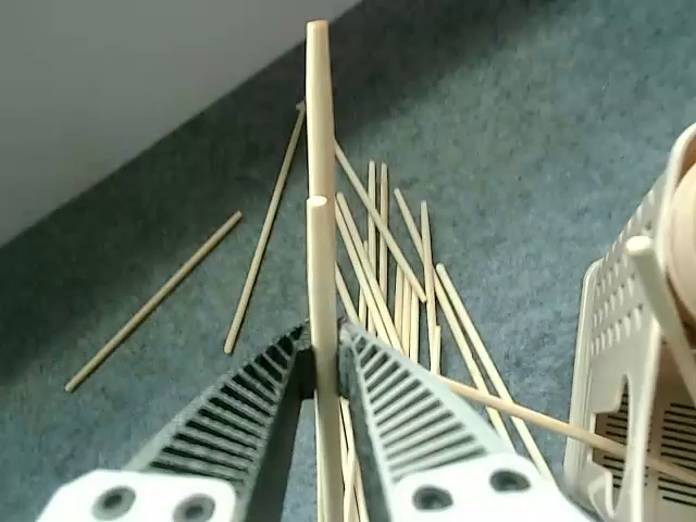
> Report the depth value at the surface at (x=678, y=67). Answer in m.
0.326
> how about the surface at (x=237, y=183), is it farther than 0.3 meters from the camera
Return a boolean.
true
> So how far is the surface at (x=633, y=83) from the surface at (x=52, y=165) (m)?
0.441
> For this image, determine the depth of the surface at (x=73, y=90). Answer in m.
0.352
